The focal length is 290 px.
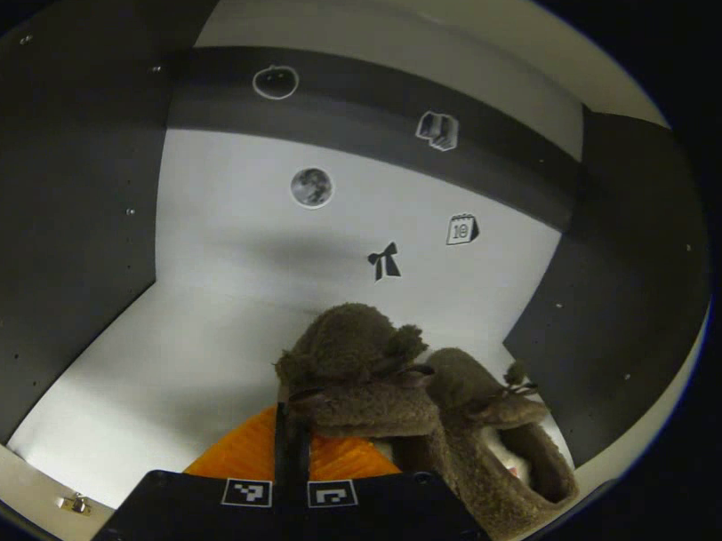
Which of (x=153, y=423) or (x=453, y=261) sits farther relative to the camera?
(x=453, y=261)

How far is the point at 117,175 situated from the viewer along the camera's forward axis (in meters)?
0.152

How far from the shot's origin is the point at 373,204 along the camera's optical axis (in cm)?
29.5

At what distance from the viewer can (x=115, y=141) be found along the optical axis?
0.429 feet

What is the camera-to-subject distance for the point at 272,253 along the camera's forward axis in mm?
312

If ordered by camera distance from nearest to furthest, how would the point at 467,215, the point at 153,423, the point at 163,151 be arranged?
the point at 153,423
the point at 163,151
the point at 467,215

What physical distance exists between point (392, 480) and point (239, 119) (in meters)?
0.319

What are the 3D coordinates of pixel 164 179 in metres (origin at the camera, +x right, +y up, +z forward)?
(-0.208, 0.120, 0.242)

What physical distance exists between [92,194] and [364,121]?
0.249 meters

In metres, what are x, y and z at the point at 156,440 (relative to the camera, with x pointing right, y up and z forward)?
(-0.123, -0.125, 0.115)

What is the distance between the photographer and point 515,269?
0.362m

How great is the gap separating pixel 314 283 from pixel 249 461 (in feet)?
0.900

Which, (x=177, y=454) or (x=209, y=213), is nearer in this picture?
(x=177, y=454)

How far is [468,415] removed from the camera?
0.147m

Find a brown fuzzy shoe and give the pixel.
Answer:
(356,365)

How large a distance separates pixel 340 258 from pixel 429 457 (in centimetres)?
25.4

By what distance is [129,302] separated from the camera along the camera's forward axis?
21.8 centimetres

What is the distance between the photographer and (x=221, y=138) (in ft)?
0.766
